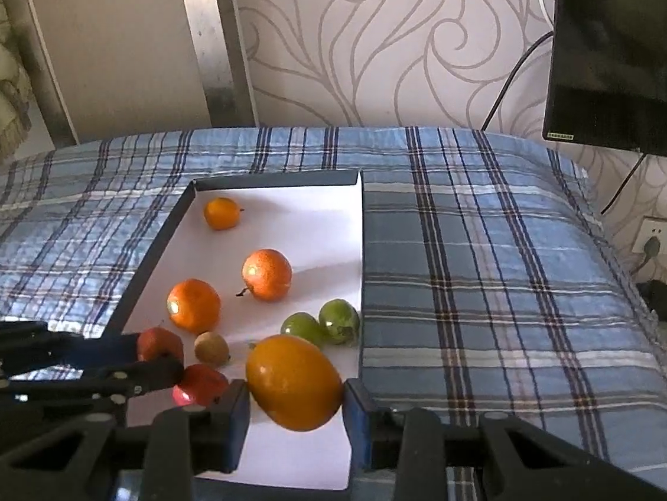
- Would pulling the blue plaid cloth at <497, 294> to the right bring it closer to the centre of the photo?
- no
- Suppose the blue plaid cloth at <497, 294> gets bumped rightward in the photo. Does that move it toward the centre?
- no
